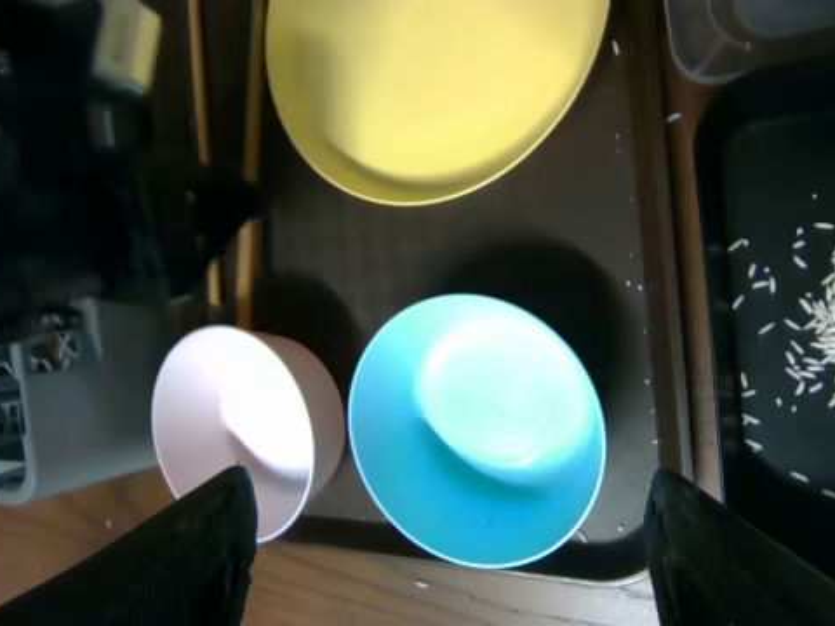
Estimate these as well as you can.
- If this photo were printed on thin paper and viewed from the front, which side would the black tray at pixel (780,155) be on, right or left?
- right
- Which side of the black tray at pixel (780,155) would you tap to send it toward the middle of the picture, left or right?
- right
